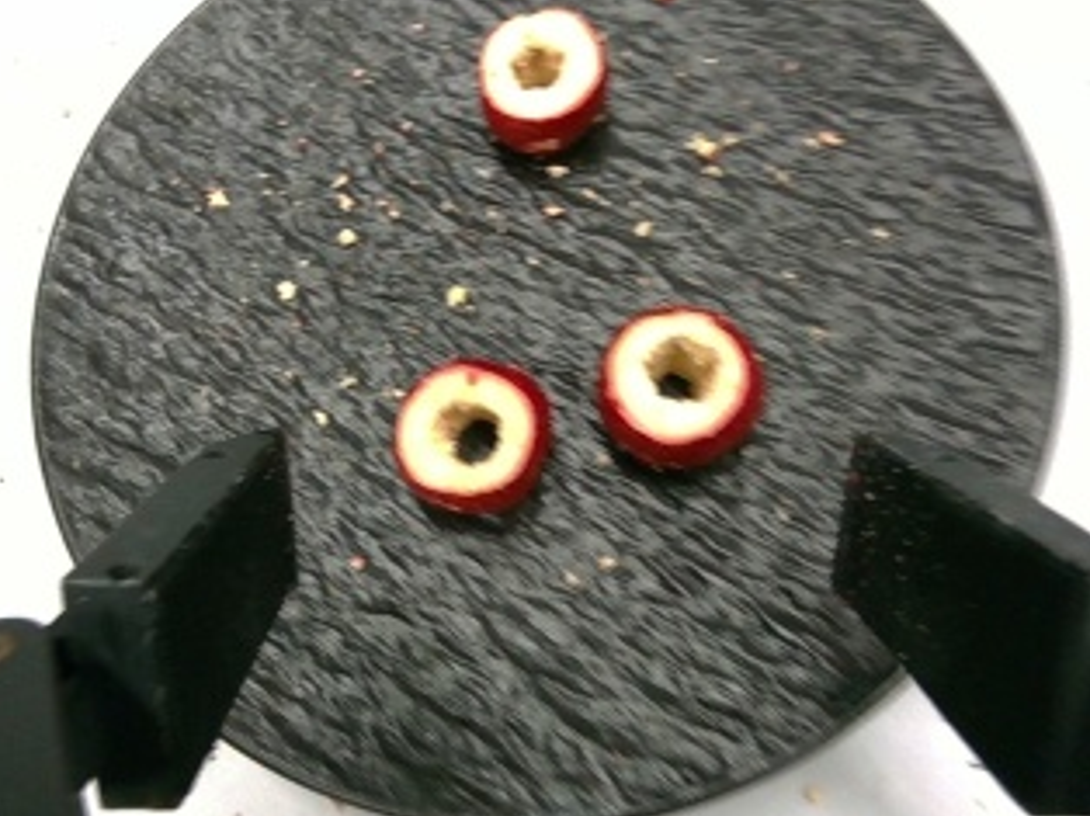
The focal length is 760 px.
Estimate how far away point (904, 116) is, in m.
0.15
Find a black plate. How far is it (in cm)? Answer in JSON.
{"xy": [876, 255], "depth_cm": 15.1}
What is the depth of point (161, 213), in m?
0.17
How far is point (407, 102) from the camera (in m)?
0.18
